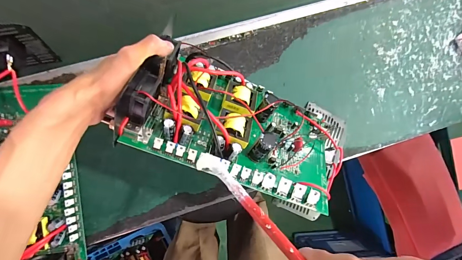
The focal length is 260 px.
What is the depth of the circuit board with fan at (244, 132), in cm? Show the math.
Opposite edges: (126, 84), (340, 162)
Physical size ≈ 32.9 cm
Size in the image = √((340 - 126)² + (162 - 84)²) = 228 px
Distance from the camera = focal length · physical size / size in the image = 260 · 32.9 / 228 = 37.5 cm
